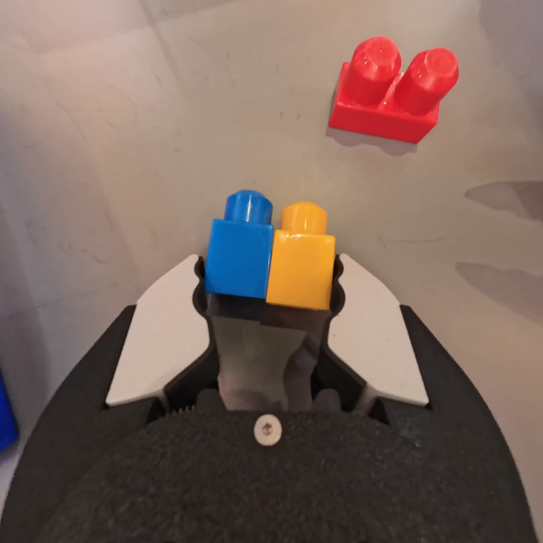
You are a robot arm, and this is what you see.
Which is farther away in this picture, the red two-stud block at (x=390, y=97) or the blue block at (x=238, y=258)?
The red two-stud block is the more distant one.
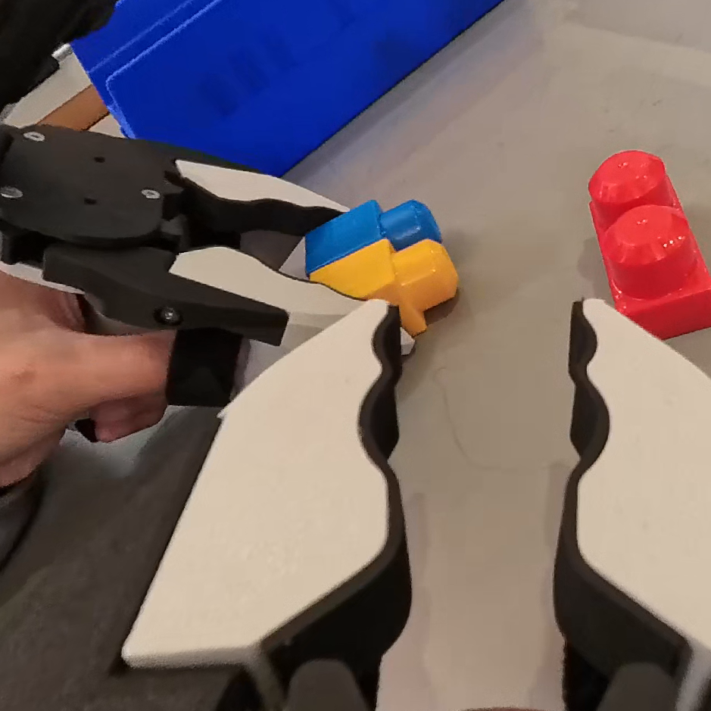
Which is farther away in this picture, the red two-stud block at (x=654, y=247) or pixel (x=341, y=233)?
Pixel (x=341, y=233) is the more distant one.
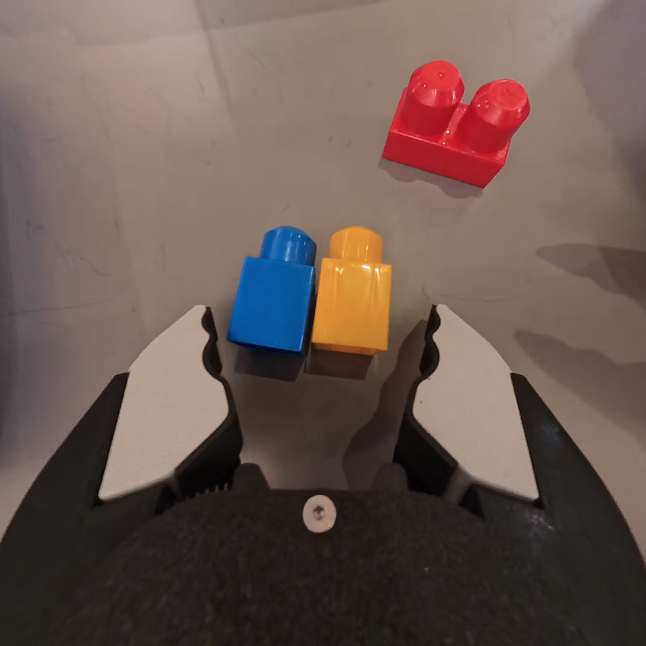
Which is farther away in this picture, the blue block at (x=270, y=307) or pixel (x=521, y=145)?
Pixel (x=521, y=145) is the more distant one.
